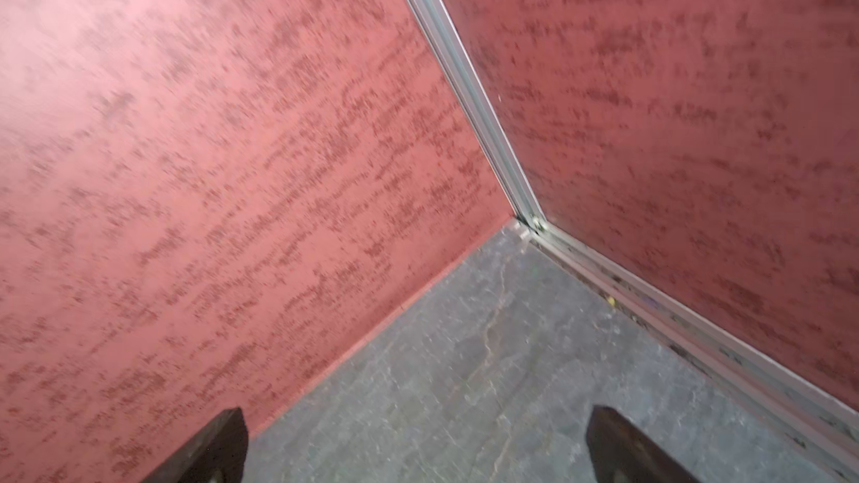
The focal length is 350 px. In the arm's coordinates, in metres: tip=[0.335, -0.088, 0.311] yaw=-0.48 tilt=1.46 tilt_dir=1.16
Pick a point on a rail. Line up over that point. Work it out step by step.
Rail: at (757, 375)
Going straight down, the gripper lands: below the picture
Offset right in the picture: about 0.165 m
Offset up in the picture: about 0.153 m
Picture right, in the arm's axes = (cos(yaw), sin(yaw)) = (cos(-0.48), sin(-0.48)) = (0.887, -0.462)
Picture up, in the arm's axes = (-sin(yaw), cos(yaw)) = (0.462, 0.887)
Move = offset right * picture right + offset up * picture up = 0.165 * (0.887, -0.462) + 0.153 * (0.462, 0.887) = (0.217, 0.059) m
New position = tip + move = (0.335, -0.088) + (0.217, 0.059) = (0.552, -0.029) m
Length of the move = sqrt(0.217^2 + 0.059^2) = 0.225 m
Lined up before the move (within 0.02 m)? 0.225 >= 0.02, so no
